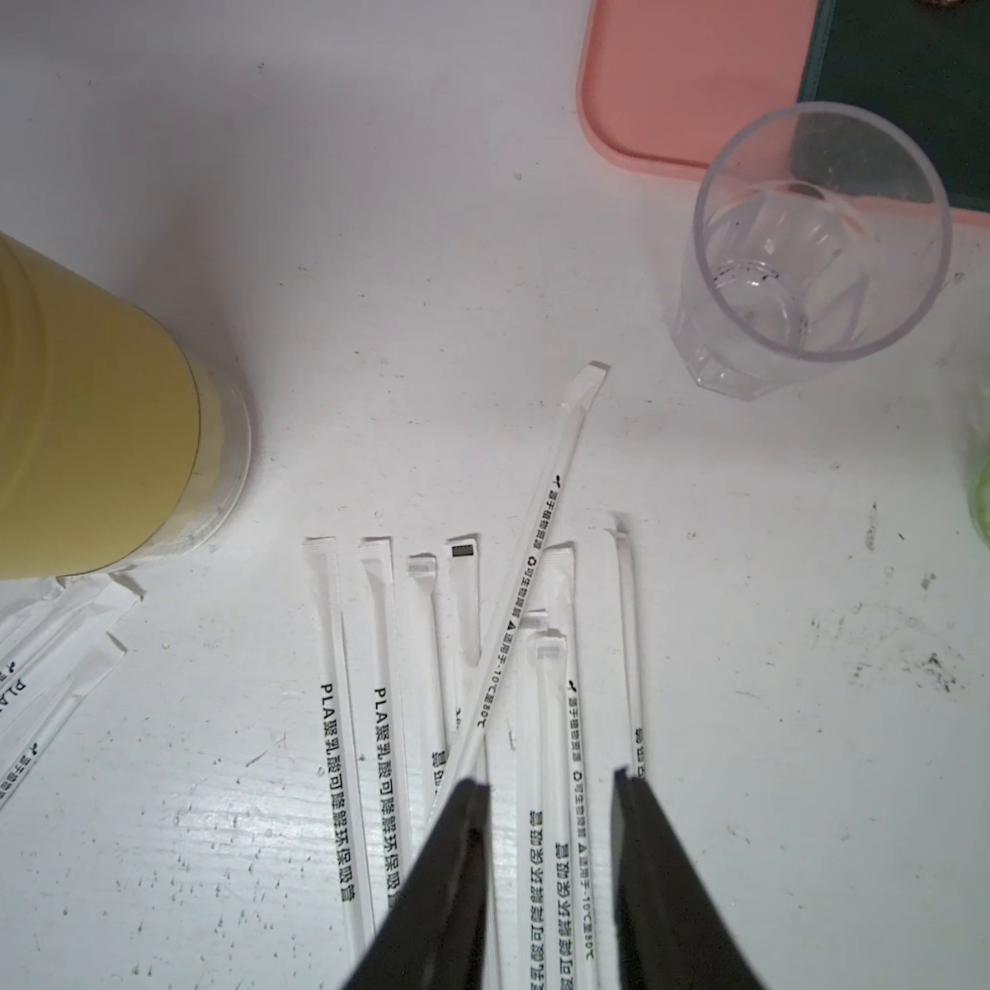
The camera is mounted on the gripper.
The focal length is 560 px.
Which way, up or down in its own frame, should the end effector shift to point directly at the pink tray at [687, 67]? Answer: up
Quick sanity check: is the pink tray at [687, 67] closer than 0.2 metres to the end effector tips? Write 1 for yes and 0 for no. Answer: 0
